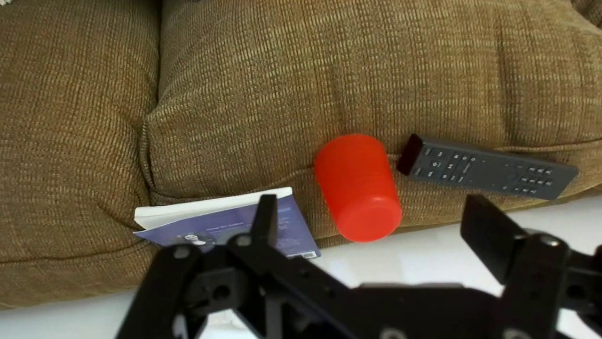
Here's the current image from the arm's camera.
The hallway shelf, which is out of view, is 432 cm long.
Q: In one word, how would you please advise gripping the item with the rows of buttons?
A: Gently
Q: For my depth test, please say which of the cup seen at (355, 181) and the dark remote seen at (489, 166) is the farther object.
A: the dark remote
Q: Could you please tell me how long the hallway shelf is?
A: The hallway shelf is 432 cm long.
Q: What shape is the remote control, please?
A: Long and rectangular
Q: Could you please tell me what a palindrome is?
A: A palindrome is a word or phrase that reads the same forwards and backwards.
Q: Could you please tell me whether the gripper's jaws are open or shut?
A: Open
